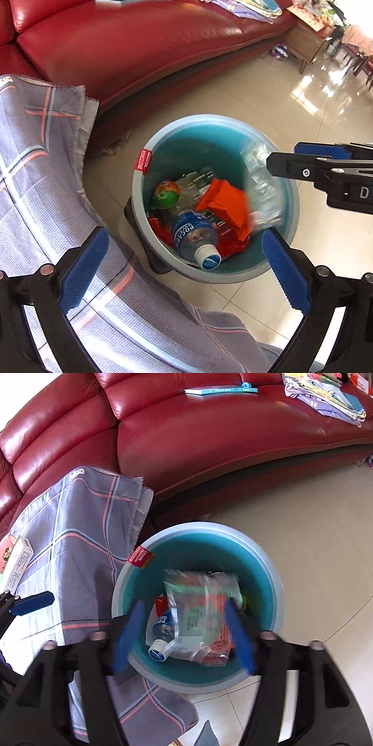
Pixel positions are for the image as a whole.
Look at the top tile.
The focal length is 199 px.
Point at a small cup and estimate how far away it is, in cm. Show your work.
Pixel: (165, 191)
Edge pixels: (165, 181), (165, 209)
Size in pixels = 209 - 181 = 28 px
Physical size: about 5.0 cm
Depth = focal length * physical size / size in pixels = 199 * 5.0 / 28 = 35.5 cm
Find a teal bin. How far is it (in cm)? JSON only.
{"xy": [216, 120], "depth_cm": 28.6}
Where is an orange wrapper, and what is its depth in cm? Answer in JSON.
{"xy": [227, 203], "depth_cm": 30.1}
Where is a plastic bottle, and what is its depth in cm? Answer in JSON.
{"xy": [194, 238], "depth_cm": 26.2}
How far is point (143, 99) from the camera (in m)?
0.531
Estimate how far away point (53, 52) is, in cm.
33.2
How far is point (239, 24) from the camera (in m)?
0.620
